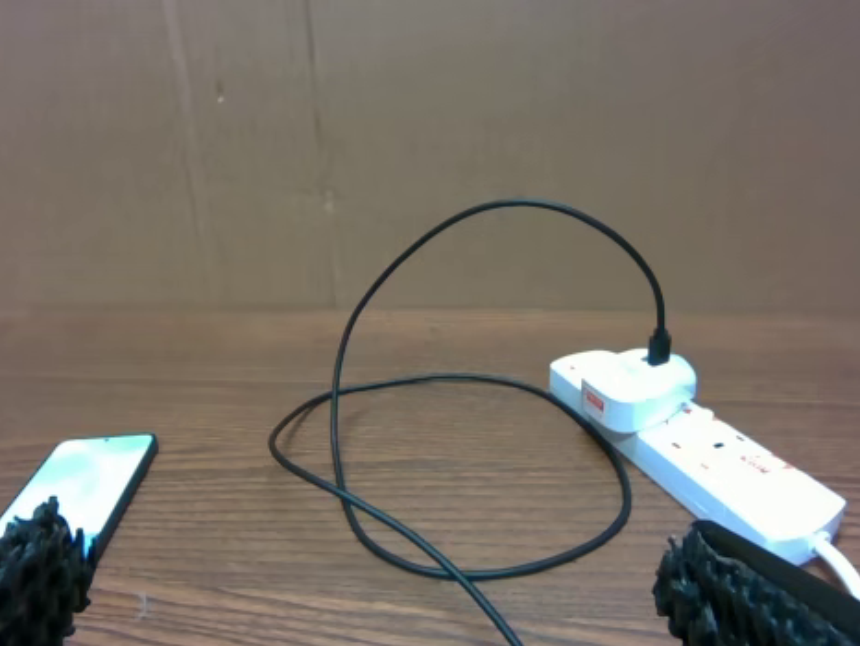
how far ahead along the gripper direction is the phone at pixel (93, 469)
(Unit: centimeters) Approx. 25.8 cm
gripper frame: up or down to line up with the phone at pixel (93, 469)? Down
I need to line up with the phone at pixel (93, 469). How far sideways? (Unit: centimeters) 20.5 cm to the left
